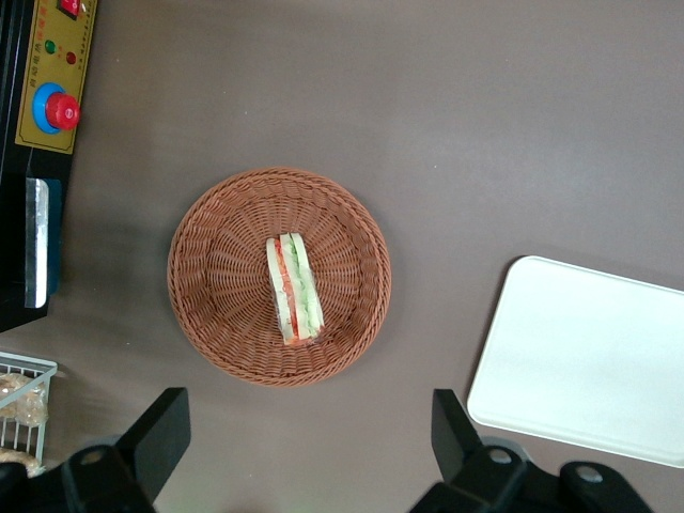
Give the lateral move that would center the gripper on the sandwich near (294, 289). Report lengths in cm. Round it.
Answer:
5 cm to the left
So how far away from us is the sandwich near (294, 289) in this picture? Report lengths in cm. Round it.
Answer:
51 cm
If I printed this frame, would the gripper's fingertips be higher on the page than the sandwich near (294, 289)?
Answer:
no
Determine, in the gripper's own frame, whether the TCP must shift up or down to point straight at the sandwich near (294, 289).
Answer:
down
